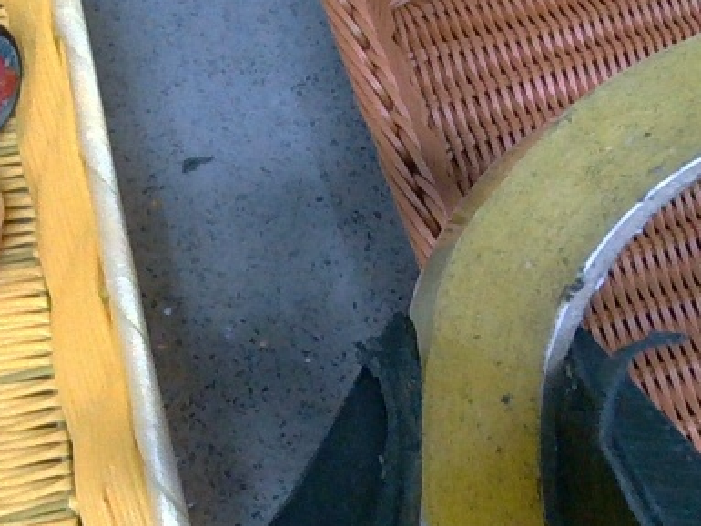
[request] The point at (157,246) and the point at (610,206): which of them is farther from the lens?
[reply] The point at (157,246).
[request] Is the distance from the camera to the point at (559,417) smaller than the distance from the camera to the point at (241,4)?
[reply] Yes.
[request] The point at (559,417) and the point at (6,324): distance?
[reply] Approx. 229 millimeters.
[request] I want the one farther from the camera, the point at (102,64) or the point at (663,110).
[reply] The point at (102,64).
[request] Tell me the distance between the camera and the point at (6,324).
[reply] Approx. 267 millimeters.
[request] Distance, the point at (663,110) to the point at (610,206)?
[reply] Approx. 14 millimeters.
[request] Give the 3D distance separating the point at (102,64) and the point at (241,4).
[reply] Approx. 66 millimeters.
